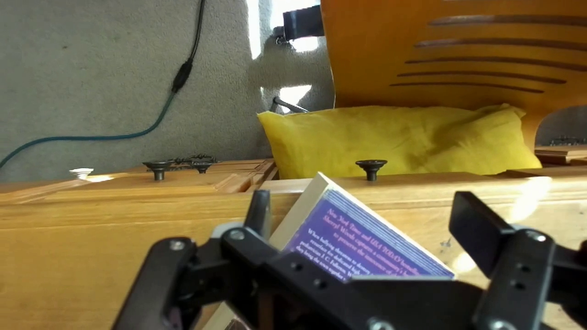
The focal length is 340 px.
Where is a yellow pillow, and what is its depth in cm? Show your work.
Position in the image: (398, 142)
Edge pixels: (269, 143), (523, 138)
Apparent span = √((523 - 269)² + (143 - 138)²) = 254 px
True span ≈ 38.6 cm
Distance from the camera = focal length × true span / apparent span = 340 × 38.6 / 254 = 51.7 cm
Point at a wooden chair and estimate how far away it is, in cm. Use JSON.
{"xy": [458, 51], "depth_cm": 36.5}
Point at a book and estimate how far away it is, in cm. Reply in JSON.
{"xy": [349, 233], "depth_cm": 20.9}
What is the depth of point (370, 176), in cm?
32.8
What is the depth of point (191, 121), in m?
0.978
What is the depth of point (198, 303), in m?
0.112
